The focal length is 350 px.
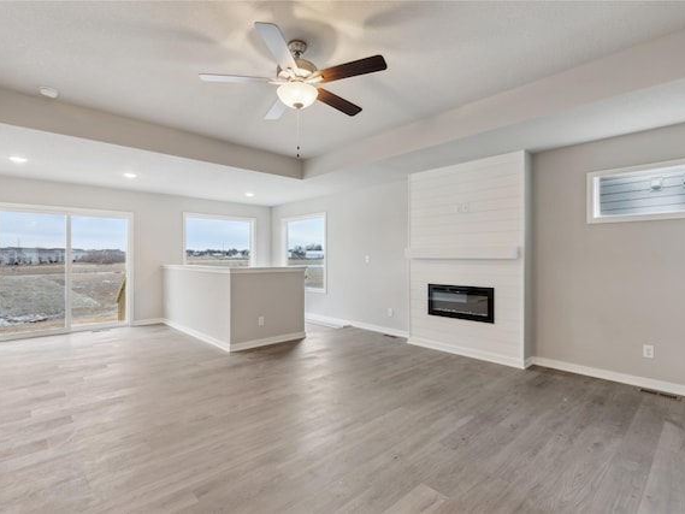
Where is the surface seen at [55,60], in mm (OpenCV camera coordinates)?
(-2236, -1530, 2717)

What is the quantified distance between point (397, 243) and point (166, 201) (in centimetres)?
459

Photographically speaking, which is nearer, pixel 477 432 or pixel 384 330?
pixel 477 432

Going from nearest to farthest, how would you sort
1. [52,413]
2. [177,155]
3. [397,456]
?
[397,456], [52,413], [177,155]

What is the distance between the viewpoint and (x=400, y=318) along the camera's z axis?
5607 mm

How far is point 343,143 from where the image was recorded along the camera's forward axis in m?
4.70

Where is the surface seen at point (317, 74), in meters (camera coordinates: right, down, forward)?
(-0.17, -1.23, 2.34)

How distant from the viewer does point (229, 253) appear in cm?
790

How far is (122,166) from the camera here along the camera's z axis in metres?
4.71

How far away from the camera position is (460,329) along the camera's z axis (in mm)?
4587

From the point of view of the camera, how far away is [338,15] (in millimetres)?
2223

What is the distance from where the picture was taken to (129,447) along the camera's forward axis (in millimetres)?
2318

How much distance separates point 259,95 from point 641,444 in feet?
13.4

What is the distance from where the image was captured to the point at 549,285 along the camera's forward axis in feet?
13.5

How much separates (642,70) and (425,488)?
3241mm

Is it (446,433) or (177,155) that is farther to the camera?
(177,155)

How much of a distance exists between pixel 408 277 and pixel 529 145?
7.69 ft

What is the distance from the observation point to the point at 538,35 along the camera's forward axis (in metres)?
2.43

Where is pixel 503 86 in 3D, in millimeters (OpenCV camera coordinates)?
(1456, -1542, 3137)

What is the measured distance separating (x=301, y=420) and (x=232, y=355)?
206 cm

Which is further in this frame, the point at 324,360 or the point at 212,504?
the point at 324,360

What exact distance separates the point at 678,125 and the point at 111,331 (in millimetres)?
7846

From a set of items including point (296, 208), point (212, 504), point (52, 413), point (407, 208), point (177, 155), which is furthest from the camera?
point (296, 208)
